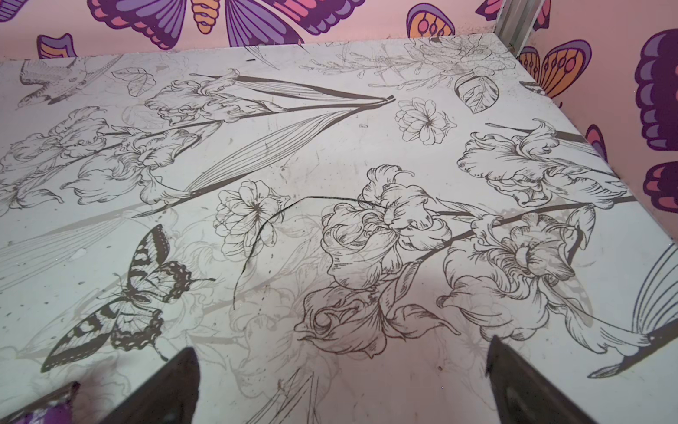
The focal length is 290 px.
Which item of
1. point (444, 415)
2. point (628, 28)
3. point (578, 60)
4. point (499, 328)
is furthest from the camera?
point (578, 60)

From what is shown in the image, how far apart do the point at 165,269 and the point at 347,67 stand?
26.5 centimetres

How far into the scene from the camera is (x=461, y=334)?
0.171 meters

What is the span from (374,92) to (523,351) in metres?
0.244

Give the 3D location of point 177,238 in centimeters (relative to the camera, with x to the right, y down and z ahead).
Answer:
(-11.4, 1.7, 20.9)

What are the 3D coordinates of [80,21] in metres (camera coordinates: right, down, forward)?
(-0.317, -0.218, 0.353)

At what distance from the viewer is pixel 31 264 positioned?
0.199 meters

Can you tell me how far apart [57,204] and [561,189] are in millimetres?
393

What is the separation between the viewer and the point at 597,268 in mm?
192

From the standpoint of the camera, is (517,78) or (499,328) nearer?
(499,328)

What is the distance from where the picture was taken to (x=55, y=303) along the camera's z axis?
185 mm

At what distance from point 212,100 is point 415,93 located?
210 millimetres

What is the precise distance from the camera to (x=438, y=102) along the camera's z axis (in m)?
0.292

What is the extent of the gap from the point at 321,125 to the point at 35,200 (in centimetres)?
23.2

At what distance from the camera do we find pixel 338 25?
385mm

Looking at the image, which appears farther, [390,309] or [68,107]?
[68,107]

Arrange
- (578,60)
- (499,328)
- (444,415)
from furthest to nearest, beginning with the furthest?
1. (578,60)
2. (499,328)
3. (444,415)

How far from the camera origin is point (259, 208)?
0.222 meters

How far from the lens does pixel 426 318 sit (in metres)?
0.177

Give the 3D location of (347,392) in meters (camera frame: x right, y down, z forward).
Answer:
(0.004, 0.087, 0.157)

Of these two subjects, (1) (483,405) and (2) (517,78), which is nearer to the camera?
(1) (483,405)

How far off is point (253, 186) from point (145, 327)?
0.110 metres

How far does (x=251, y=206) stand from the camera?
0.734 feet
